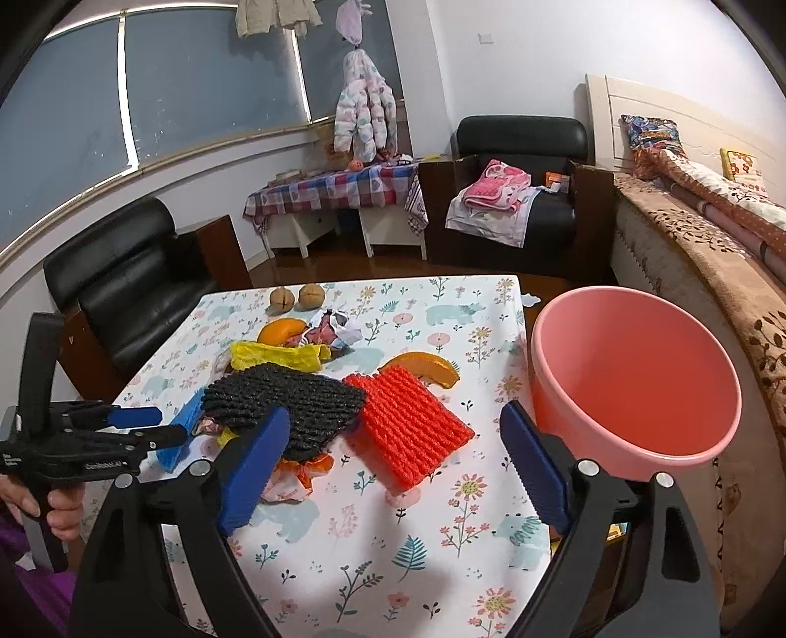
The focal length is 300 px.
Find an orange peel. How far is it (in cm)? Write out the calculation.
Pixel: (423, 368)
Opposite edges: (391, 358), (459, 376)
Apparent size = √((459 - 391)² + (376 - 358)²) = 70 px
Physical size ≈ 5.9 cm
Depth = focal length × physical size / apparent size = 300 × 5.9 / 70 = 25.3 cm
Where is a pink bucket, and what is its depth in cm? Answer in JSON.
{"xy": [634, 383], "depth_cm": 28.3}
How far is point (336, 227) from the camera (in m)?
2.254
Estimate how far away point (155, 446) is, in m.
0.159
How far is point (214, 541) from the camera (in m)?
0.044
